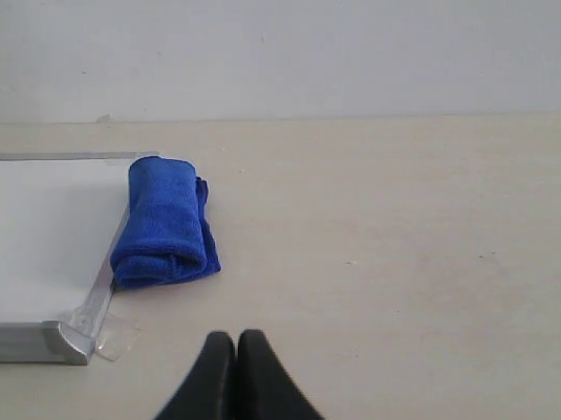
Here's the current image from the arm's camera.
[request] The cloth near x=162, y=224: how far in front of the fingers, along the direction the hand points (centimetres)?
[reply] The cloth near x=162, y=224: 27.5cm.
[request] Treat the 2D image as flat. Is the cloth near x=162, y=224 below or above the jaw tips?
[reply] In the 2D image, the cloth near x=162, y=224 is above the jaw tips.
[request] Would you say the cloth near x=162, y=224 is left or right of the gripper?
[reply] left
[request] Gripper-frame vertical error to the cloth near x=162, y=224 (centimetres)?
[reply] It's 6.3cm down in the gripper's frame.
